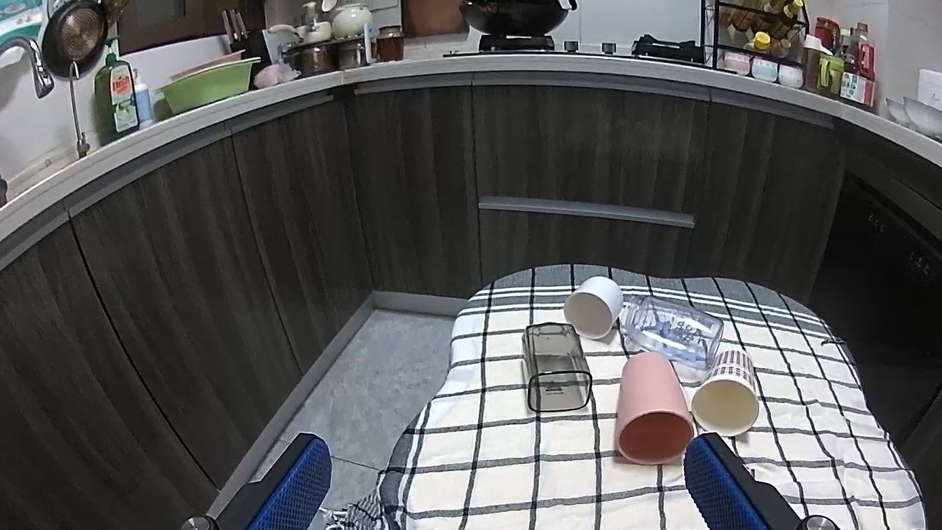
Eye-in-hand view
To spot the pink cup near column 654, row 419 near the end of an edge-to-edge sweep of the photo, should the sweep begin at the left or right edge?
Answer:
Left
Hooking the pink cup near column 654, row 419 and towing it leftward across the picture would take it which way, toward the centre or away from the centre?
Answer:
Toward the centre
